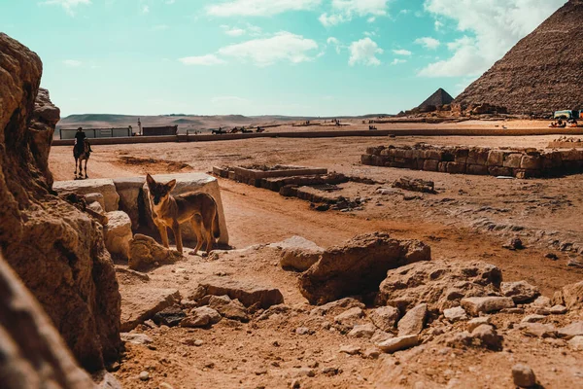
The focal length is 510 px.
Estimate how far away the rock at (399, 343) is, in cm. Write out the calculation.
Endpoints: (378, 348), (419, 336)
Real span ≈ 32.8 cm
Span in the image = √((419 − 378)² + (348 − 336)²) = 43 px
Distance = focal length × real span ÷ span in the image = 510 × 32.8 ÷ 43 = 389.0 cm
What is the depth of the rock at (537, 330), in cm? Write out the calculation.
Endpoints: (519, 328), (556, 331)
Real span ≈ 27.7 cm
Span in the image = √((556 − 519)² + (331 − 328)²) = 37 px
Distance = focal length × real span ÷ span in the image = 510 × 27.7 ÷ 37 = 381.8 cm
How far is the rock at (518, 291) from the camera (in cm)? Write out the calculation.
Endpoints: (501, 294), (539, 290)
Real span ≈ 35.7 cm
Span in the image = √((539 − 501)² + (294 − 290)²) = 38 px
Distance = focal length × real span ÷ span in the image = 510 × 35.7 ÷ 38 = 479.1 cm
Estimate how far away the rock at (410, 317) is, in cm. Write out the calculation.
Endpoints: (417, 305), (416, 334)
Real span ≈ 25.4 cm
Span in the image = √((417 − 416)² + (334 − 305)²) = 29 px
Distance = focal length × real span ÷ span in the image = 510 × 25.4 ÷ 29 = 446.7 cm
